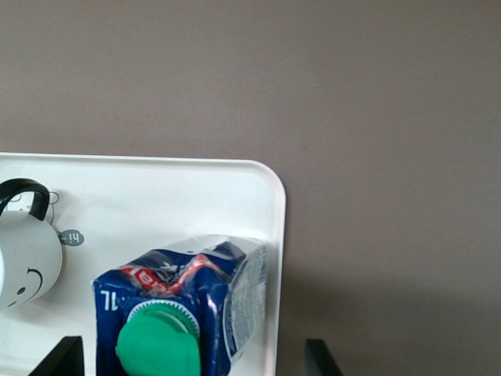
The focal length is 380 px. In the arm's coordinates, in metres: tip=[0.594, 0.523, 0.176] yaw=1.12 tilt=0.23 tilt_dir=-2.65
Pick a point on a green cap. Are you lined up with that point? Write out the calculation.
Green cap: at (158, 353)
Spot straight below the gripper: (197, 348)
Gap right in the image ≈ -0.009 m
Gap up in the image ≈ 0.005 m
Image right, in the arm's axes = (cos(yaw), sin(yaw)) = (cos(1.12), sin(1.12)) = (0.436, 0.900)
Image up, in the arm's axes = (-sin(yaw), cos(yaw)) = (-0.900, 0.436)
Move = gap right · image right + gap up · image up = -0.009 · (0.436, 0.900) + 0.005 · (-0.900, 0.436) = (-0.008, -0.006) m
Goal = tip + move = (0.594, 0.523) + (-0.008, -0.006) = (0.586, 0.517) m
Distance to move = √((-0.008)² + (-0.006)²) = 0.010 m
Lined up (within 0.02 m)? 0.010 < 0.02, so yes
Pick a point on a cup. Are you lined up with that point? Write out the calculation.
Cup: at (10, 272)
Spot straight below the gripper: (197, 348)
Gap right in the image ≈ -0.170 m
Gap up in the image ≈ 0.016 m
Image right, in the arm's axes = (cos(yaw), sin(yaw)) = (cos(1.12), sin(1.12)) = (0.436, 0.900)
Image up, in the arm's axes = (-sin(yaw), cos(yaw)) = (-0.900, 0.436)
Move = gap right · image right + gap up · image up = -0.170 · (0.436, 0.900) + 0.016 · (-0.900, 0.436) = (-0.089, -0.146) m
Goal = tip + move = (0.594, 0.523) + (-0.089, -0.146) = (0.505, 0.377) m
Distance to move = √((-0.089)² + (-0.146)²) = 0.171 m
Lined up (within 0.02 m)? 0.171 ≥ 0.02, so no
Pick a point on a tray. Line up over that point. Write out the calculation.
Tray: at (117, 207)
Spot straight below the gripper: (197, 348)
Gap right in the image ≈ -0.118 m
Gap up in the image ≈ 0.066 m
Image right, in the arm's axes = (cos(yaw), sin(yaw)) = (cos(1.12), sin(1.12)) = (0.436, 0.900)
Image up, in the arm's axes = (-sin(yaw), cos(yaw)) = (-0.900, 0.436)
Move = gap right · image right + gap up · image up = -0.118 · (0.436, 0.900) + 0.066 · (-0.900, 0.436) = (-0.111, -0.077) m
Goal = tip + move = (0.594, 0.523) + (-0.111, -0.077) = (0.483, 0.446) m
Distance to move = √((-0.111)² + (-0.077)²) = 0.135 m
Lined up already (within 0.02 m)? 0.135 ≥ 0.02, so no
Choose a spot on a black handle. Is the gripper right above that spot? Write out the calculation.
Black handle: at (8, 190)
Spot straight below the gripper: (197, 348)
Gap right in the image ≈ -0.180 m
Gap up in the image ≈ 0.080 m
Image right, in the arm's axes = (cos(yaw), sin(yaw)) = (cos(1.12), sin(1.12)) = (0.436, 0.900)
Image up, in the arm's axes = (-sin(yaw), cos(yaw)) = (-0.900, 0.436)
Move = gap right · image right + gap up · image up = -0.180 · (0.436, 0.900) + 0.080 · (-0.900, 0.436) = (-0.150, -0.127) m
Goal = tip + move = (0.594, 0.523) + (-0.150, -0.127) = (0.444, 0.396) m
Distance to move = √((-0.150)² + (-0.127)²) = 0.197 m
Lined up (within 0.02 m)? 0.197 ≥ 0.02, so no
